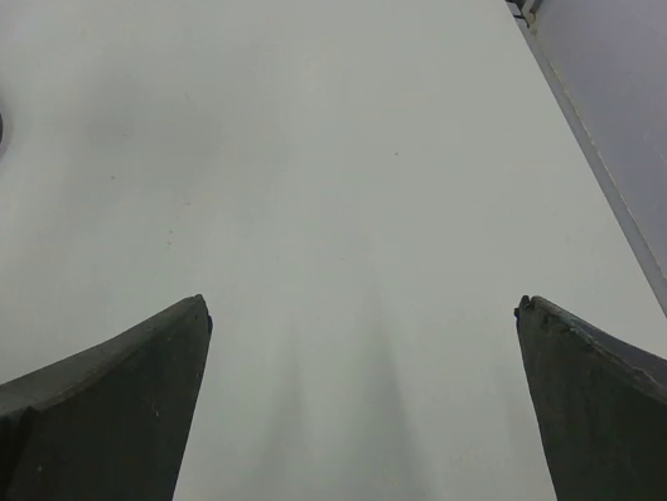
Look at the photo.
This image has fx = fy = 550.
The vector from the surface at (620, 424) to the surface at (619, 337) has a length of 22.7cm.
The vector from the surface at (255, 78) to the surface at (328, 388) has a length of 21.1cm.
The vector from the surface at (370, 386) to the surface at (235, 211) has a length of 11.3cm.
